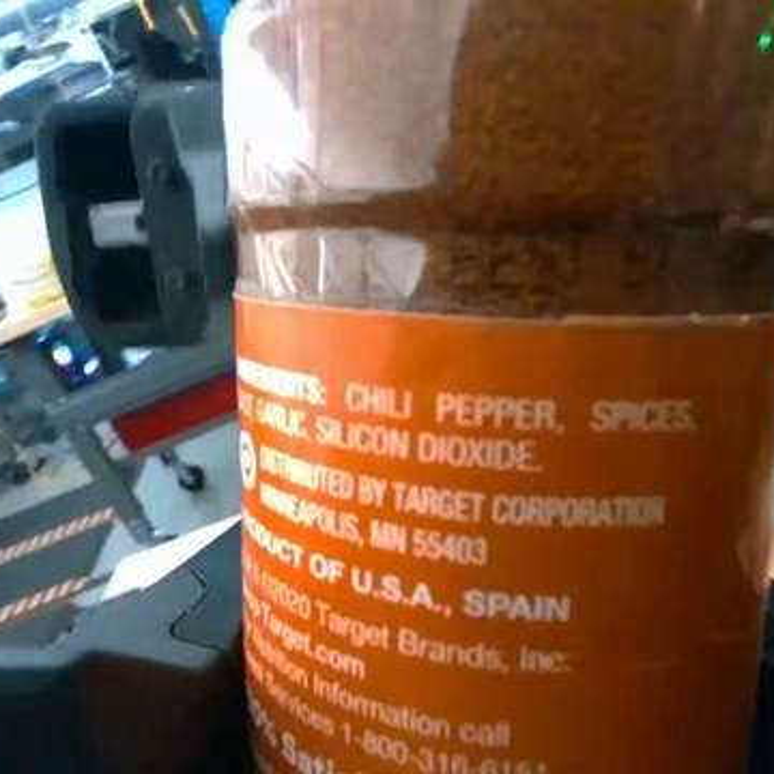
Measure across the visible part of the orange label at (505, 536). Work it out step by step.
Actual size ≈ 3.8 cm
Edge pixels: (246, 536), (770, 536)
Apparent size = 770 − 246 = 524 px
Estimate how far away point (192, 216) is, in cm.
15.9
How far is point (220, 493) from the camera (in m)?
2.833
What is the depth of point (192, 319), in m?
0.168
